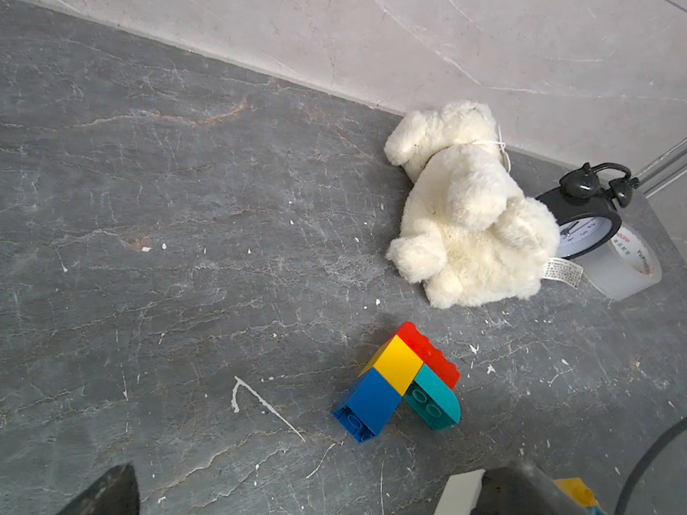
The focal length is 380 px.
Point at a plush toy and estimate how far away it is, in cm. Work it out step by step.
Location: (475, 244)
Endpoints: (450, 104), (482, 304)
Apparent size = sqrt((482 - 450)**2 + (304 - 104)**2) = 203 px
True size ~ 21.0 cm
Depth = focal length * true size / apparent size = 380 * 21.0 / 203 = 39.3 cm
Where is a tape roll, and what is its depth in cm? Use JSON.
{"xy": [620, 267], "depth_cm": 48.3}
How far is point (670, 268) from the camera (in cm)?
61.0
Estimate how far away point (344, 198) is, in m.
0.428
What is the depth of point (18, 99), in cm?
34.4
